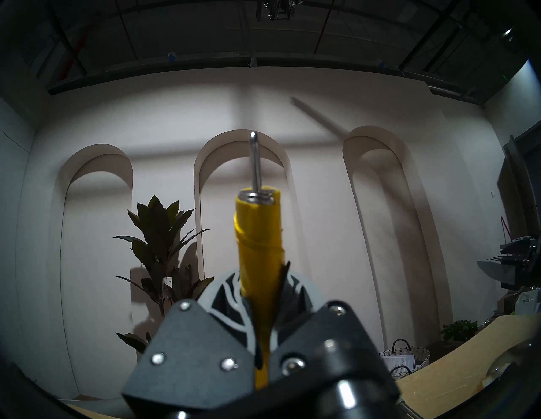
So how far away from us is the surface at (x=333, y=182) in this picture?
approximately 172.1 cm
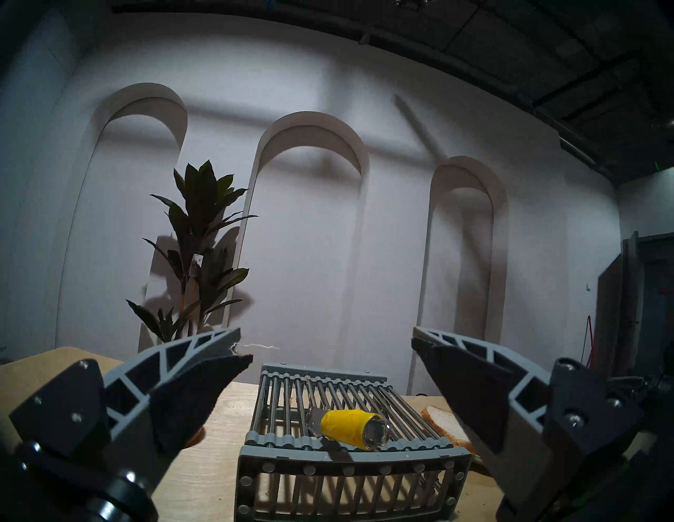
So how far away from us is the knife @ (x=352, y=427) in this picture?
approximately 16.5 cm
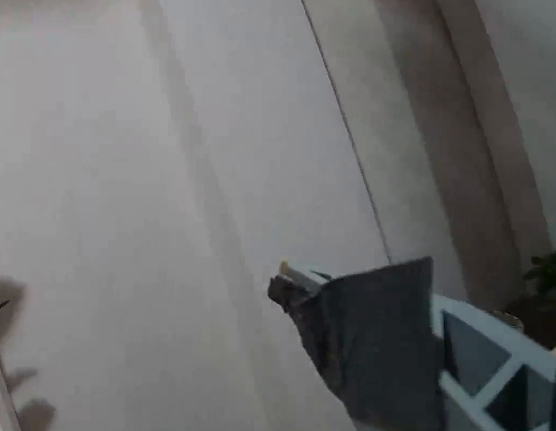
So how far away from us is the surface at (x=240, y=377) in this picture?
approximately 188.0 cm
